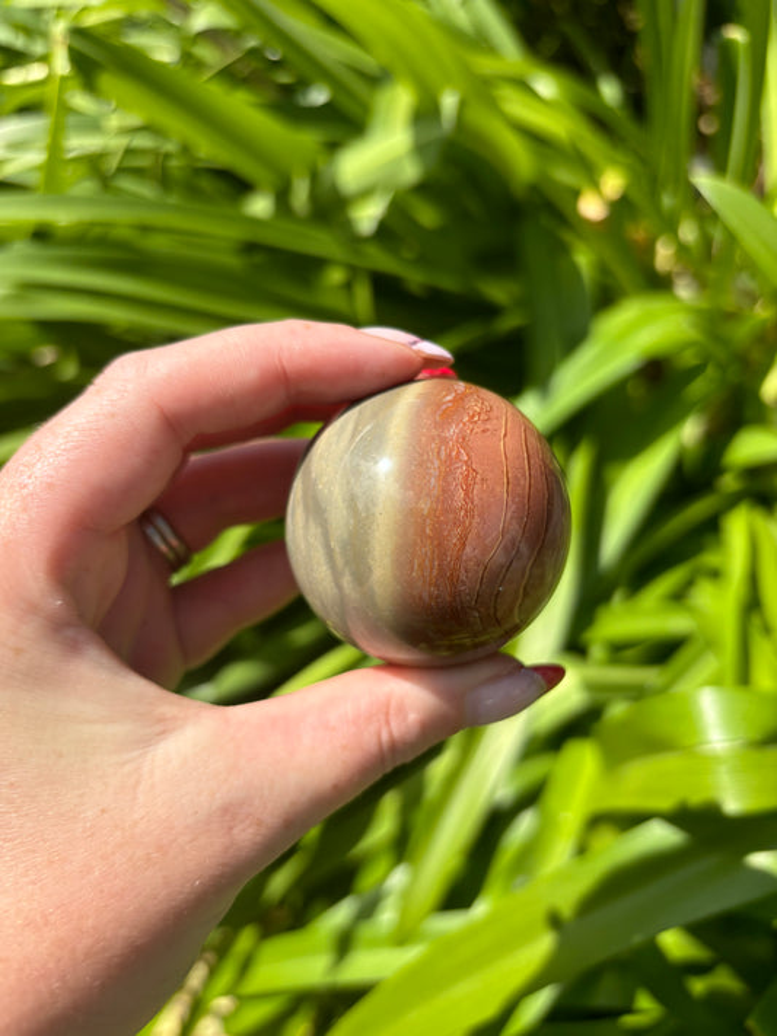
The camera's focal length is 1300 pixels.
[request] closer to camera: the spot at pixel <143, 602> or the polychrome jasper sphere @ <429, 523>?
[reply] The polychrome jasper sphere @ <429, 523>.
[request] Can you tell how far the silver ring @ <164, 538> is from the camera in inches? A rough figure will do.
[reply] Approximately 12 inches.
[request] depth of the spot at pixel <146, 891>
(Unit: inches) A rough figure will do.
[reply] Approximately 9 inches.
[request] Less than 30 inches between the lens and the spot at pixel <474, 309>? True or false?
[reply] True.
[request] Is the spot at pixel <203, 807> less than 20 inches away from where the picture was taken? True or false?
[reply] True.
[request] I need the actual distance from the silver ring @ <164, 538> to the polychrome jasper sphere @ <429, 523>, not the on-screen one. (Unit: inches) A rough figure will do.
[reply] Approximately 4 inches.
